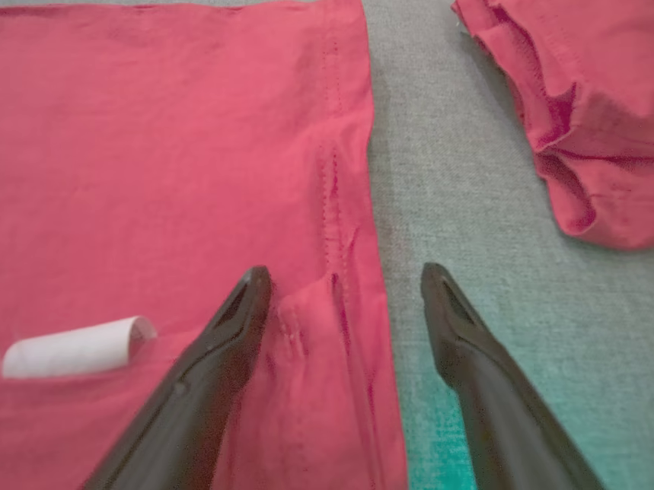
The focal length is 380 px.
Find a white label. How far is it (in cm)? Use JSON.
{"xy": [71, 345], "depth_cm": 8.2}
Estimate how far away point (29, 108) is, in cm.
13.7
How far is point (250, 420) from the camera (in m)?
0.085
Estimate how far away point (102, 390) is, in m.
0.080
